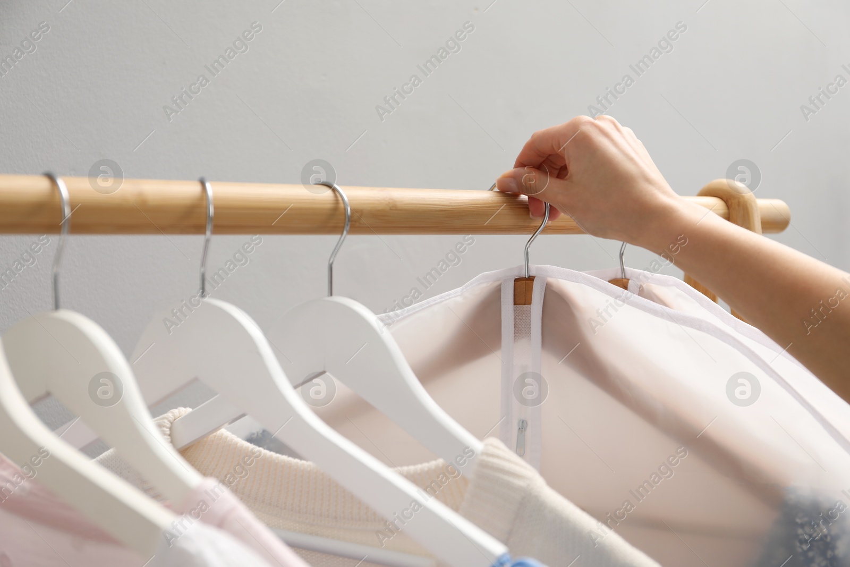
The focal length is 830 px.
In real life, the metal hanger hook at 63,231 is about 80mm long.
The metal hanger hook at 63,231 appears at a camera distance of 507mm.
